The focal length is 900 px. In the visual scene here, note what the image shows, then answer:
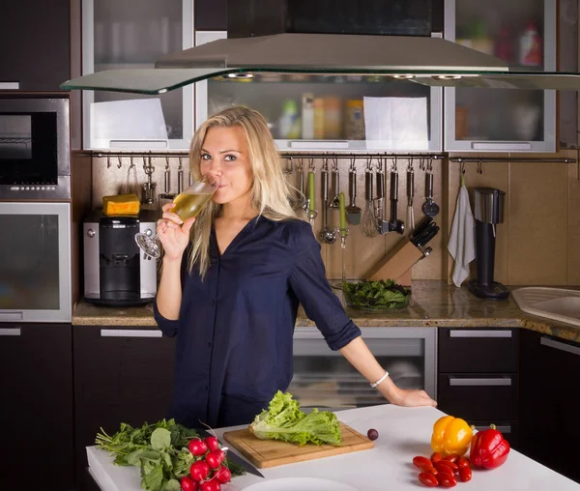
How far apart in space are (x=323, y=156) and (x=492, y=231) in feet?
2.79

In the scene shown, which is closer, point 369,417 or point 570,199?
point 369,417

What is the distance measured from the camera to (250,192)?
8.31 ft

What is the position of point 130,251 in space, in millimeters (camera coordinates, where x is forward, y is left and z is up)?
(3799, 669, -26)

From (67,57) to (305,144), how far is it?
1043 mm

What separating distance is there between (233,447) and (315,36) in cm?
95

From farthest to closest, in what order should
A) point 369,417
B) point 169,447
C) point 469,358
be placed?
point 469,358 → point 369,417 → point 169,447

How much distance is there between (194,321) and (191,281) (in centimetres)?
11

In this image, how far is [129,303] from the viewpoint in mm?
3773

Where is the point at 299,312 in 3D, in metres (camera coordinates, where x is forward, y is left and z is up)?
(3.72, -0.04, -0.28)

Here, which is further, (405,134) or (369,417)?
(405,134)

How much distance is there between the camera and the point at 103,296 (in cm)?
378

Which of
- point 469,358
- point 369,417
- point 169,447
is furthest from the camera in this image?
point 469,358

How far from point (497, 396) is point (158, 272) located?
1.53m

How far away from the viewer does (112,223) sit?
3.76 meters

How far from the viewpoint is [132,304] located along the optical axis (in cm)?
379

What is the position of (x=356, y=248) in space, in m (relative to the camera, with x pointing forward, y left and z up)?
(4.32, -0.32, -0.02)

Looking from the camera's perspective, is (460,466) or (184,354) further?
(184,354)

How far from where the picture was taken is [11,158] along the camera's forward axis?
3.64 metres

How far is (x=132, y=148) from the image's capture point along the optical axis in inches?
149

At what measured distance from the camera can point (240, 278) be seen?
2.43 metres

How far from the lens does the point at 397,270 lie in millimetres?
4102

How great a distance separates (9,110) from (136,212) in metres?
0.67
